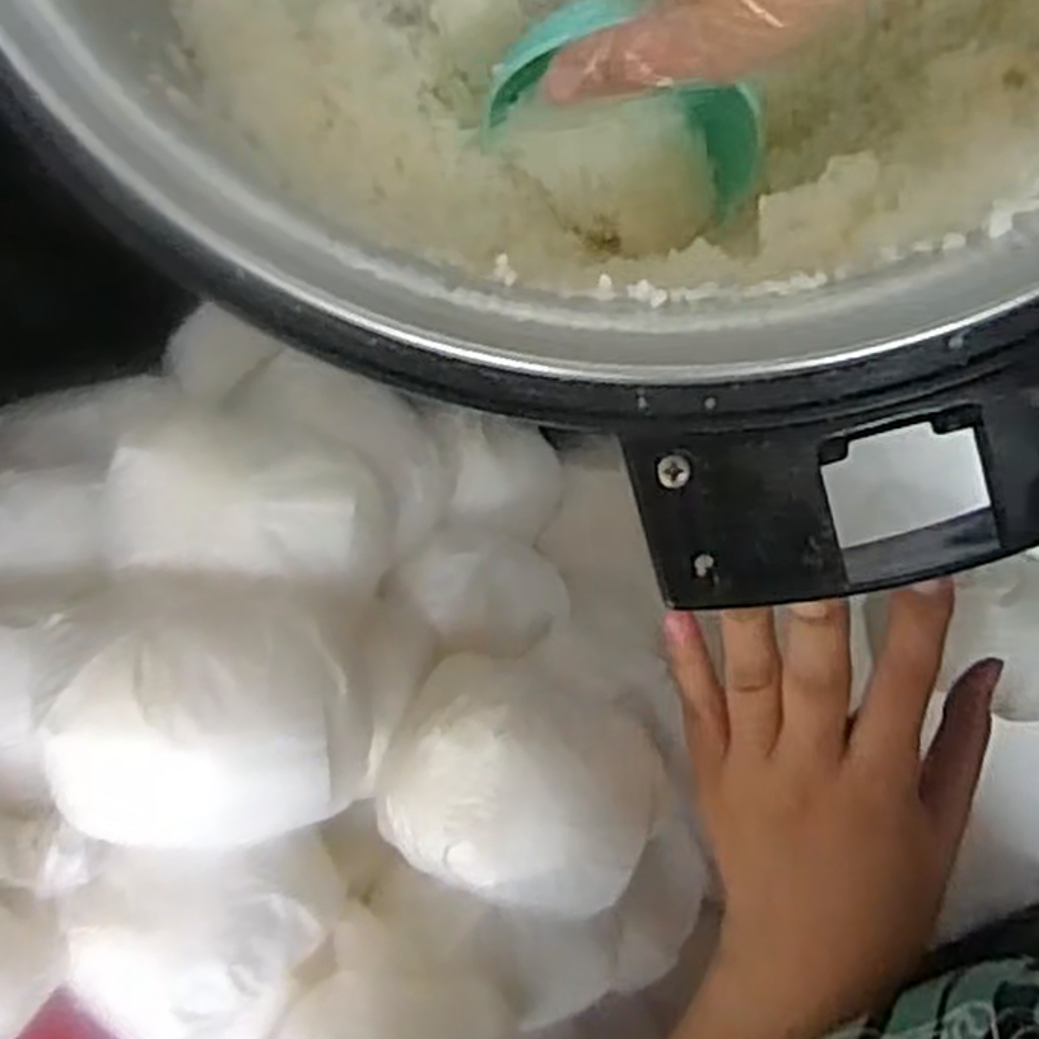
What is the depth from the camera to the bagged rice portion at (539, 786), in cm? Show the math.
Edges: (398, 729), (646, 845)
True span across the line of sight: about 8.6 cm
Span in pixels = sqrt((646 - 398)^2 + (845 - 729)^2) = 274 px
Focal length: about 1090 px
Depth = focal length * true span / span in pixels = 1090 * 8.6 / 274 = 34.2 cm
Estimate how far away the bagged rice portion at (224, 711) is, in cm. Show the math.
Edges: (37, 720), (373, 720)
True span across the line of sight: about 9.1 cm
Span in pixels = 373 - 37 = 336 px
Depth = focal length * true span / span in pixels = 1090 * 9.1 / 336 = 29.5 cm
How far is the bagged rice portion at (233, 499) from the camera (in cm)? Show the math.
Edges: (107, 490), (395, 521)
True span across the line of sight: about 8.6 cm
Span in pixels = sqrt((395 - 107)^2 + (521 - 490)^2) = 290 px
Depth = focal length * true span / span in pixels = 1090 * 8.6 / 290 = 32.3 cm
